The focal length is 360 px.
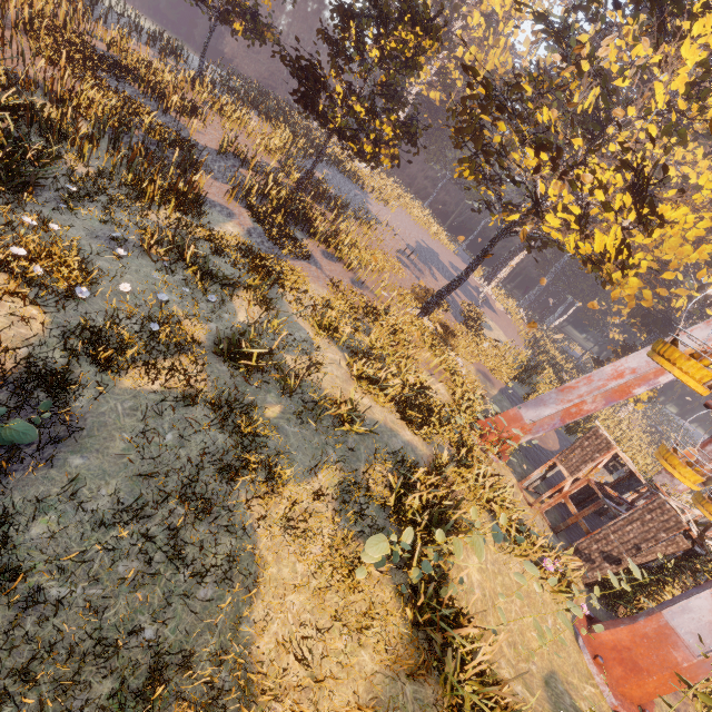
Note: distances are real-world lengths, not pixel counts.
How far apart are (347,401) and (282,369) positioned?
244 cm

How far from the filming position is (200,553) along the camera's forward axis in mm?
5879

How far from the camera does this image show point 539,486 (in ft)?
54.8

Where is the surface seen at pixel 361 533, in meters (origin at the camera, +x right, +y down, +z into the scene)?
(0.11, 3.94, 7.91)

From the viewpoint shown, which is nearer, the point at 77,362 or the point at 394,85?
the point at 77,362

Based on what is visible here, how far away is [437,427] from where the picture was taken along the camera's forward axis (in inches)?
549

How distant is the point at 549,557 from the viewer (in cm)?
1070

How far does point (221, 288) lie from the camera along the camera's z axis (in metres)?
11.6

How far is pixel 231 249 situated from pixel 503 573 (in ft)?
47.6

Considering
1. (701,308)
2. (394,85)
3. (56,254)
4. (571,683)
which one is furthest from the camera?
(701,308)

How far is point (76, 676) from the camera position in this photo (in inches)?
179

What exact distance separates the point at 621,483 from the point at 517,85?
18.9m

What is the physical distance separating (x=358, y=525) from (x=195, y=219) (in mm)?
12769

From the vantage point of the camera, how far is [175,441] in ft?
23.8

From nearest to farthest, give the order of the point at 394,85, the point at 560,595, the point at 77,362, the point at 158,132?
1. the point at 77,362
2. the point at 560,595
3. the point at 158,132
4. the point at 394,85

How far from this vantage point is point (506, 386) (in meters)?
24.2

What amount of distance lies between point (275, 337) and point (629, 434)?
146 ft

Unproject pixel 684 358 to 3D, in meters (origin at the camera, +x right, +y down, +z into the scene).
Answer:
(8.02, 0.07, 8.68)

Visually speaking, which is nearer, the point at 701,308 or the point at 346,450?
the point at 346,450

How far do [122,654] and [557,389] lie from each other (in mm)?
16532

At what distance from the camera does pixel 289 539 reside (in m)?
7.05

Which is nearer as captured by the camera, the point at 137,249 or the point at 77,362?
the point at 77,362

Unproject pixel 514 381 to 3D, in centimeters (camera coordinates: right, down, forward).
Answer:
(1166, 184, 2619)
